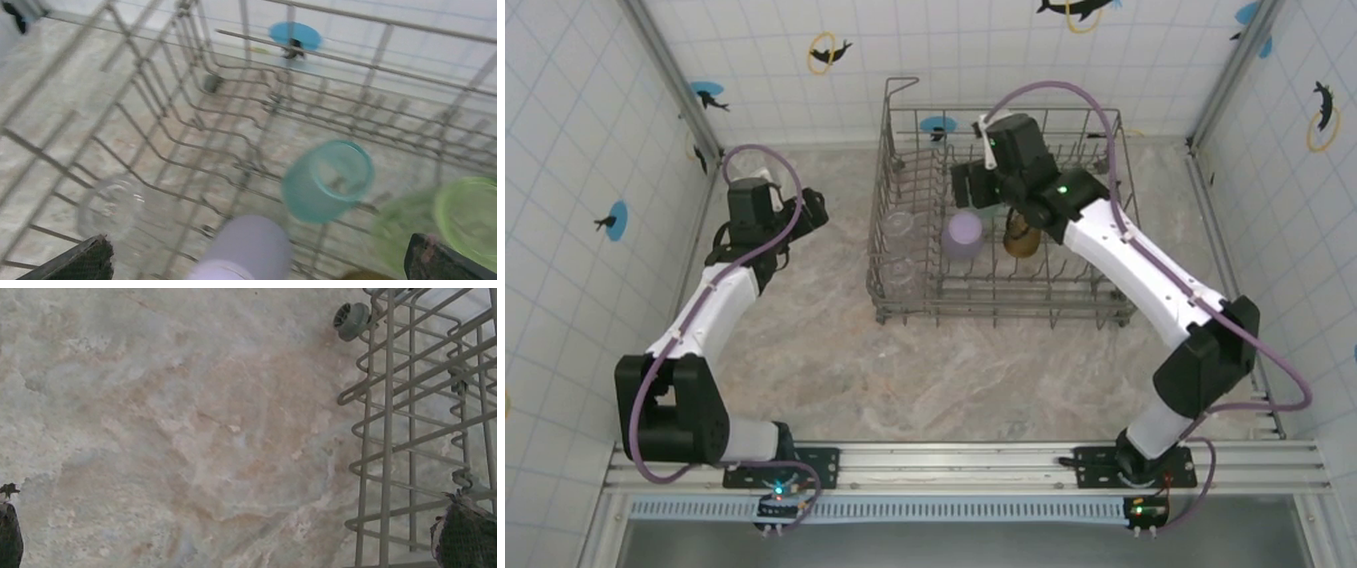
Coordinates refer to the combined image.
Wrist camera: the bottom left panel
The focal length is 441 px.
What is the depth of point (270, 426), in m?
0.337
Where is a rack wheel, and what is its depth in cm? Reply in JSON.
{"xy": [354, 319], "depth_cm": 37.6}
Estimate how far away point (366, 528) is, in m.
0.335
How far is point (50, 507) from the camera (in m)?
0.252
